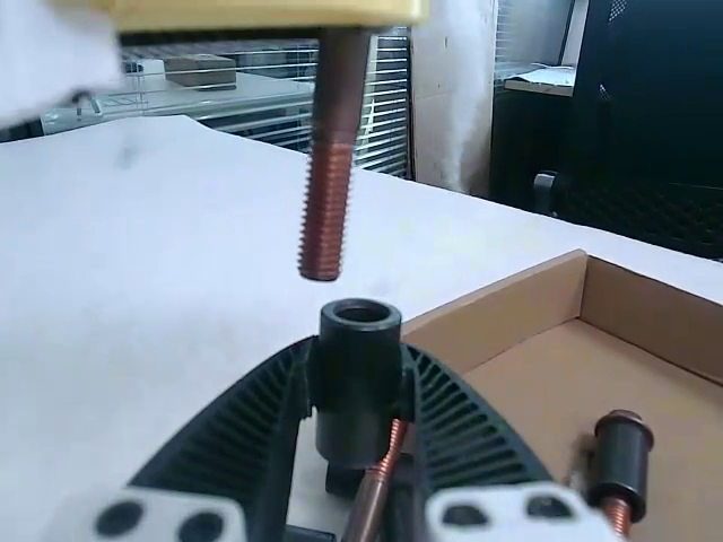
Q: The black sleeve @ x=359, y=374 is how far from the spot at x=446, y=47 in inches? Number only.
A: 43.0
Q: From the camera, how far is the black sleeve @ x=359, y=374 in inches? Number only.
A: 4.7
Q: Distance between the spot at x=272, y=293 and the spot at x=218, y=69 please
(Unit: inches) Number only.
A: 31.6
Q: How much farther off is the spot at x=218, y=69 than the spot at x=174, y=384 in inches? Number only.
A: 28.8
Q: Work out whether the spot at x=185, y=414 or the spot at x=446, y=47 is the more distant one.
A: spot at x=446, y=47
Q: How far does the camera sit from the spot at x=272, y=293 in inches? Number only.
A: 12.0
